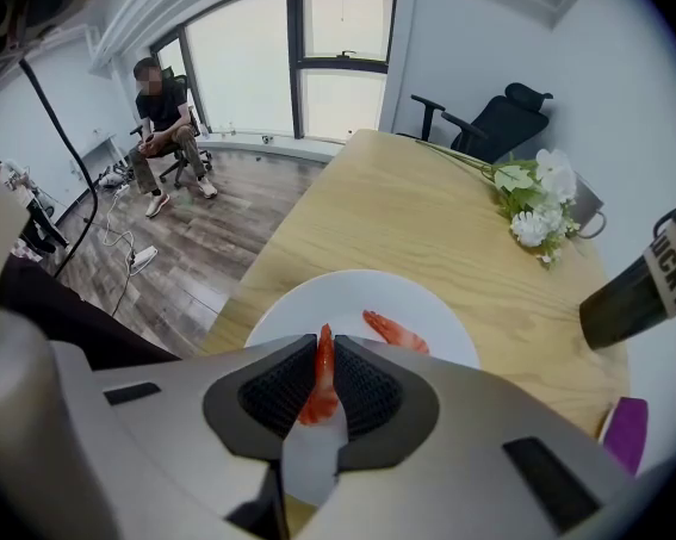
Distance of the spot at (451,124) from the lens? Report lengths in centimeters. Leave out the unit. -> 99.0
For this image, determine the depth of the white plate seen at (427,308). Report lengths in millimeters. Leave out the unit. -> 123
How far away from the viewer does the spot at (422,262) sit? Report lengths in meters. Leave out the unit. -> 0.160
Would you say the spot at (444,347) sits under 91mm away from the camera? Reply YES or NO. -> NO
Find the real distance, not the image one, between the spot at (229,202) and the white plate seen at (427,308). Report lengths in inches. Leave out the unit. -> 64.4
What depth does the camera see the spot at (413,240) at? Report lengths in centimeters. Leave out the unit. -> 17.2
